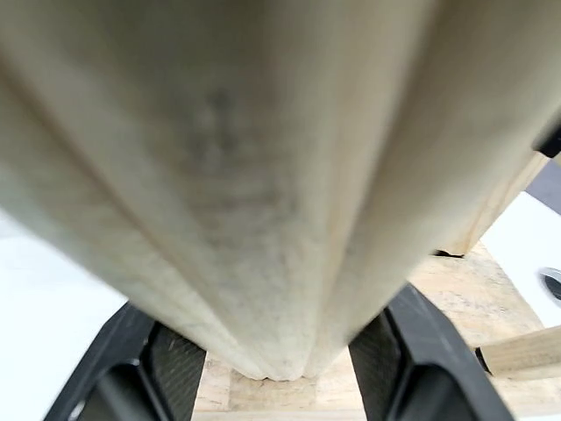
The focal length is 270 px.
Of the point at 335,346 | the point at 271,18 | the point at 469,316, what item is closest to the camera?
the point at 271,18

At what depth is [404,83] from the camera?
0.04m

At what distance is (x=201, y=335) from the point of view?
2.60 inches

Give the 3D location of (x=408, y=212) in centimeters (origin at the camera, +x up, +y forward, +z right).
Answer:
(0.2, 4.5, 2.2)

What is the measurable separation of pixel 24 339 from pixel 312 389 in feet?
0.54

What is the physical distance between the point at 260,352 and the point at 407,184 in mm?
56

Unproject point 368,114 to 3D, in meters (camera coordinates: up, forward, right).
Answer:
(0.015, 0.036, 0.012)

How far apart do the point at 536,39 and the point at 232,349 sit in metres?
0.08

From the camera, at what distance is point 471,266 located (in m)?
0.20

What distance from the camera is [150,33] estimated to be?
30mm

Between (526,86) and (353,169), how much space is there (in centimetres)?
2.3

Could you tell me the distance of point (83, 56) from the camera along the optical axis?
0.03 meters

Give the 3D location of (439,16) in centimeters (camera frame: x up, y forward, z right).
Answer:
(2.4, 3.1, 1.9)

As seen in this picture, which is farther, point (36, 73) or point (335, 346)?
point (335, 346)

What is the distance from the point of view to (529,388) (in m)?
0.13

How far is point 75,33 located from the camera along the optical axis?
1.18 inches

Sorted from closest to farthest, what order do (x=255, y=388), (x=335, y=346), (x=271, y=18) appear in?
(x=271, y=18), (x=335, y=346), (x=255, y=388)

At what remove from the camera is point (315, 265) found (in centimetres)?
5.1

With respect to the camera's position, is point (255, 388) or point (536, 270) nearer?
point (255, 388)

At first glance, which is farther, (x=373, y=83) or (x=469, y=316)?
(x=469, y=316)

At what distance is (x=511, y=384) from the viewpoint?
0.13 metres

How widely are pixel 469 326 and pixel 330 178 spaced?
189 millimetres

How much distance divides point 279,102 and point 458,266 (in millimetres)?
222
